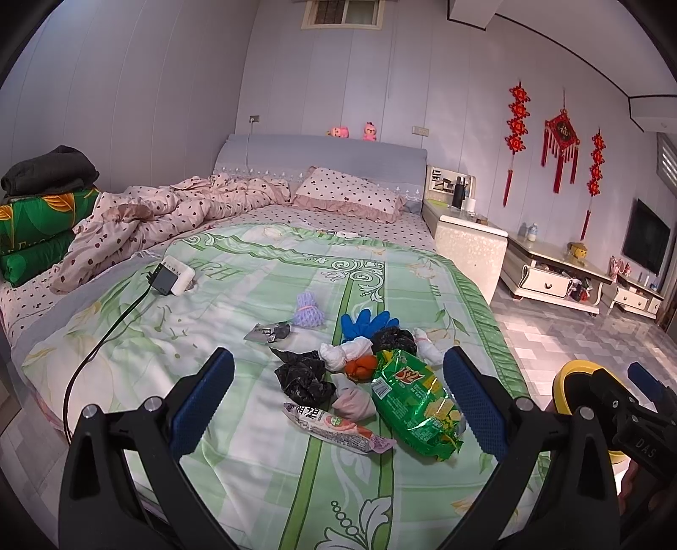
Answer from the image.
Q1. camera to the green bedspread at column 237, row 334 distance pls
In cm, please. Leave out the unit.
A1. 44.8

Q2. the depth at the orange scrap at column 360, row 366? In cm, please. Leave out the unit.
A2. 37.7

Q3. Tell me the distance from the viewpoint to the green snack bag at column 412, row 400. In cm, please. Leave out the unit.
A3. 27.3

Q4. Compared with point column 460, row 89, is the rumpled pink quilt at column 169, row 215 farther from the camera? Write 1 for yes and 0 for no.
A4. 0

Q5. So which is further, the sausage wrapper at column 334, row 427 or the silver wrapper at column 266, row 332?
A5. silver wrapper

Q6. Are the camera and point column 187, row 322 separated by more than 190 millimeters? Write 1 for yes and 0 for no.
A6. 1

